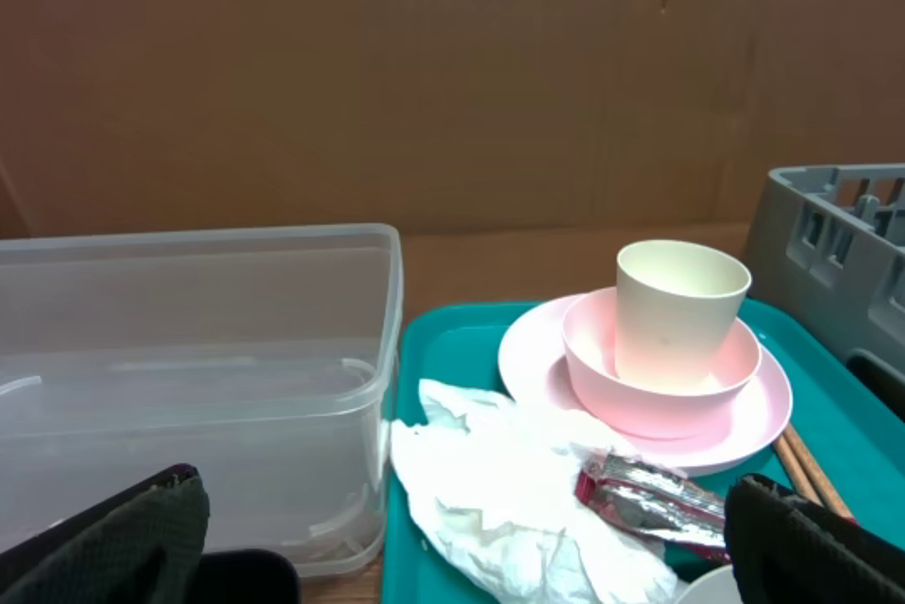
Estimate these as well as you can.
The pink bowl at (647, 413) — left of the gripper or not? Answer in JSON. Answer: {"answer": false}
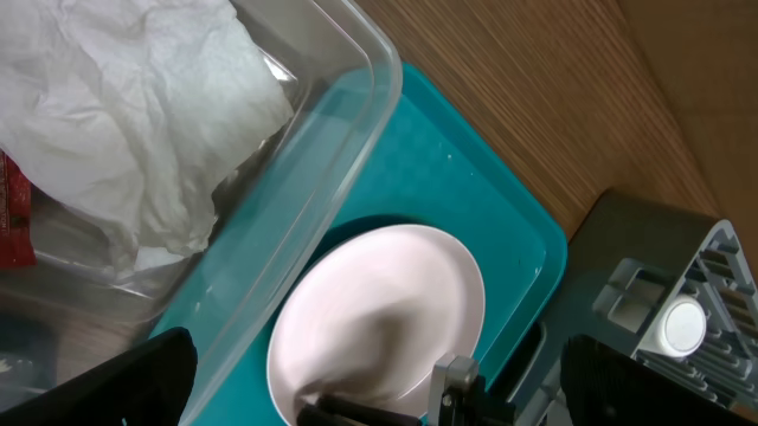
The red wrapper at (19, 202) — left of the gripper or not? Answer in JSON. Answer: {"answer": true}
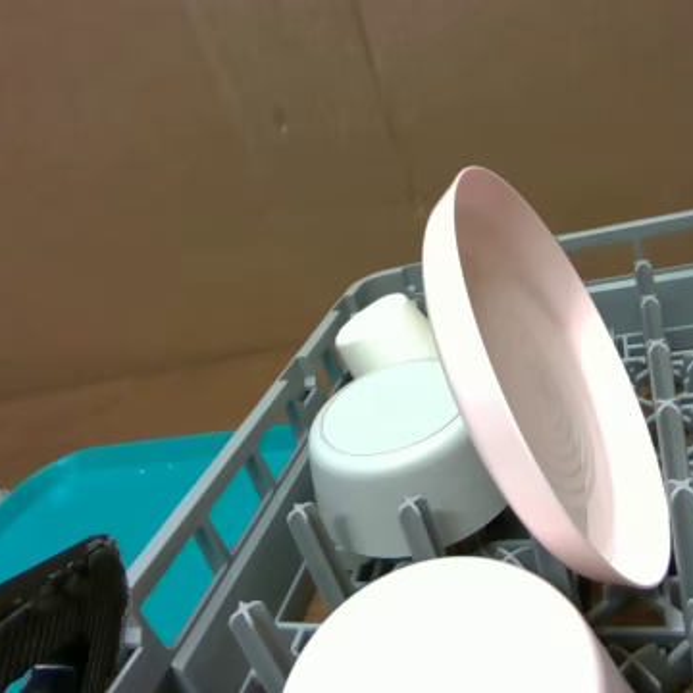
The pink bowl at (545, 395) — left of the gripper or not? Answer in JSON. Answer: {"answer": false}
